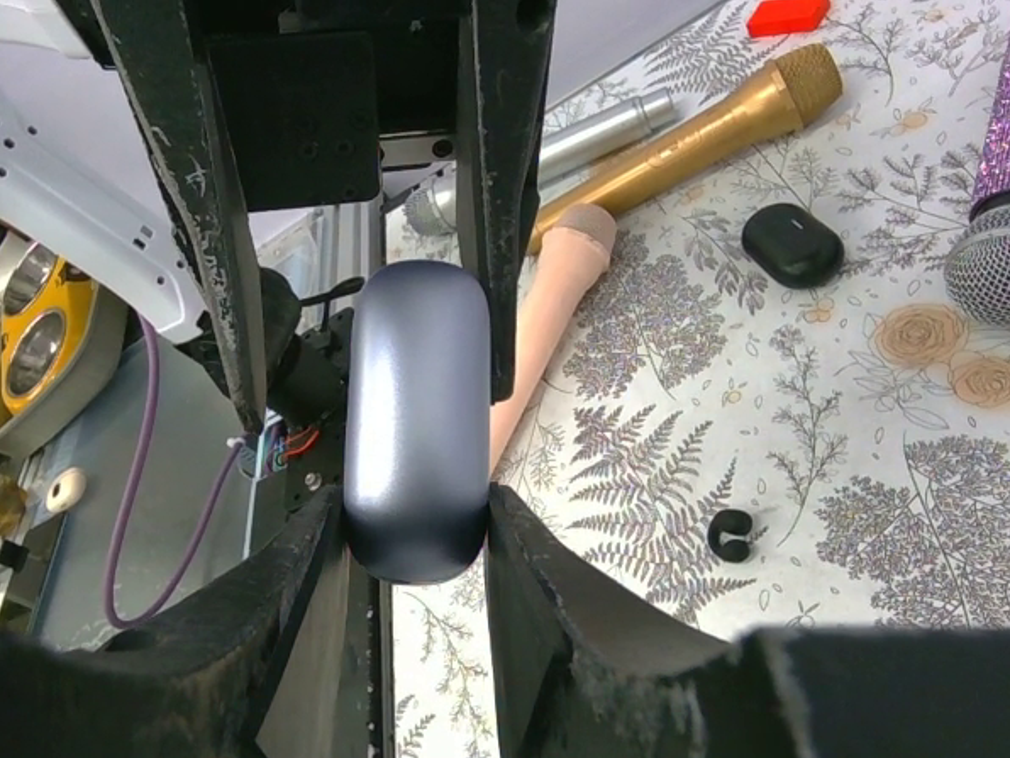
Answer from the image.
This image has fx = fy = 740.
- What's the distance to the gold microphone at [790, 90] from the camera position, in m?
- It's roughly 0.452m from the lens.
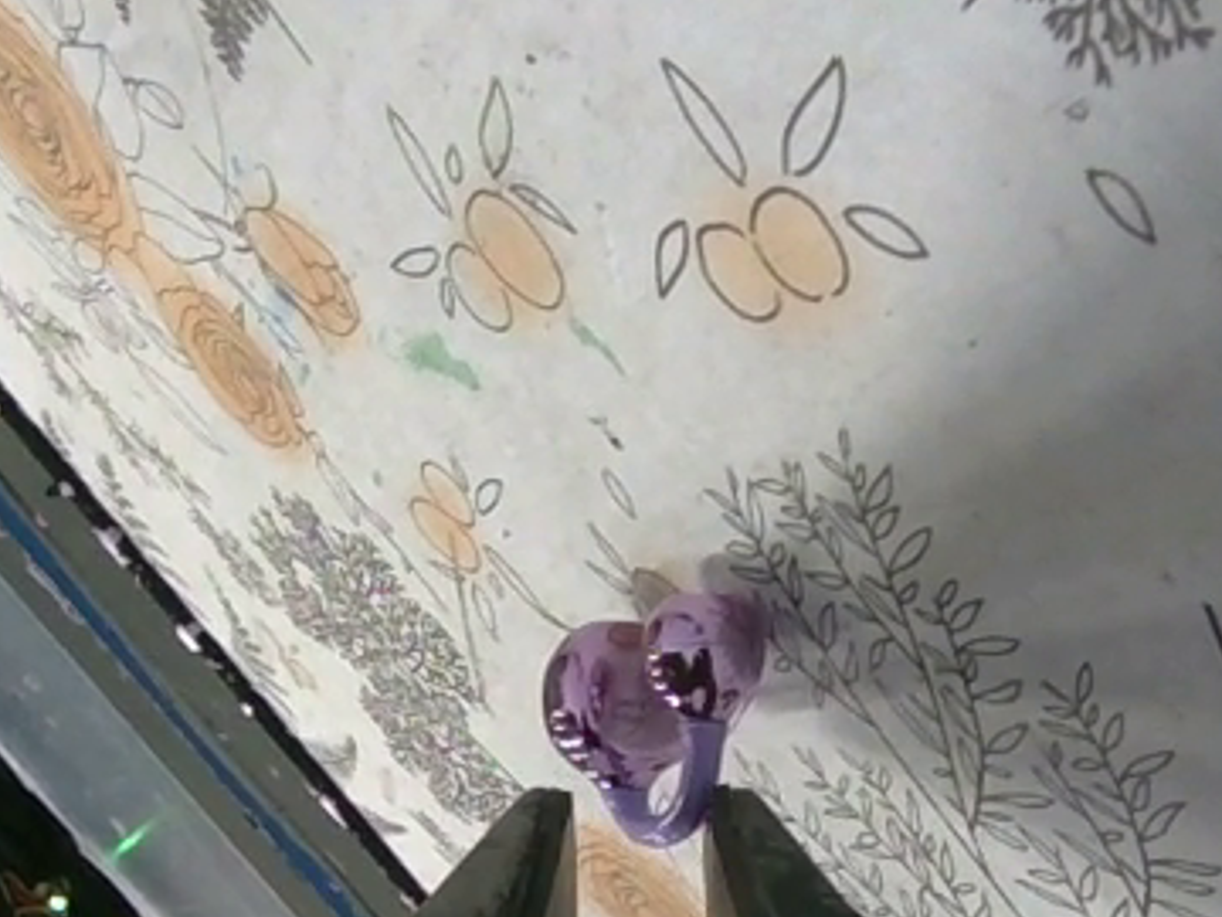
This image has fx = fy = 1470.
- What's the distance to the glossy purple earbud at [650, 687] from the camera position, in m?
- It's roughly 0.153m from the lens.
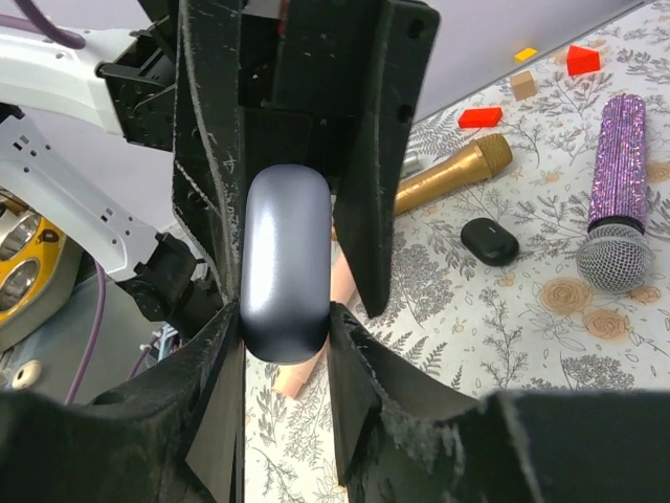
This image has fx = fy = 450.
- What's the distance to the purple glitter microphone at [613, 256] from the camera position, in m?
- It's roughly 0.345m from the lens.
